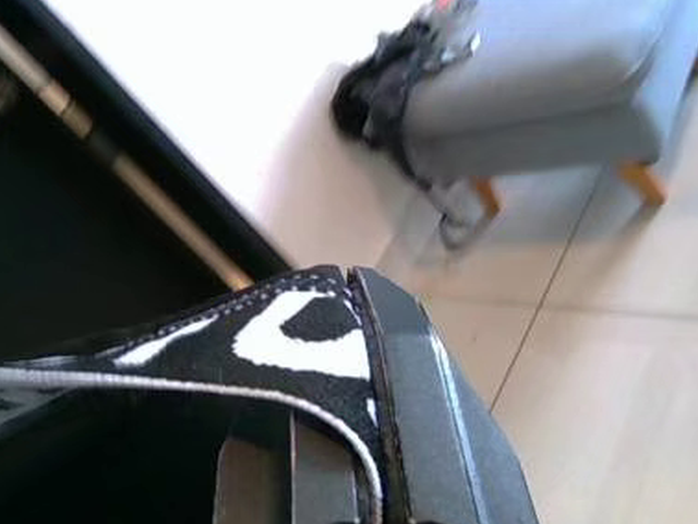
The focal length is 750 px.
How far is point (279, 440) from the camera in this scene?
0.073m

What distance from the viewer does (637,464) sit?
3.250 ft

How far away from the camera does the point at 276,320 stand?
0.284ft

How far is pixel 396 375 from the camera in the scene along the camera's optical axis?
0.076 meters

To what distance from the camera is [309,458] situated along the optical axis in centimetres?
7.0

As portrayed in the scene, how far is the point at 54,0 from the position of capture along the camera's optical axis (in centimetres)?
107.6

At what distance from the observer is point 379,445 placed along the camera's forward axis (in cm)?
7.0

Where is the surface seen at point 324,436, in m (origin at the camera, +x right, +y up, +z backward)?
(-0.002, -0.016, -0.071)

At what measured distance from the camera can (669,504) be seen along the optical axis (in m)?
0.947

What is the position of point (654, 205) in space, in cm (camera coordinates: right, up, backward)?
(48.2, 9.2, -122.4)

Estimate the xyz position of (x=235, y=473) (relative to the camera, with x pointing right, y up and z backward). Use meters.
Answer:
(-0.011, -0.020, -0.071)

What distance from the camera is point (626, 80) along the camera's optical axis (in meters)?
1.058
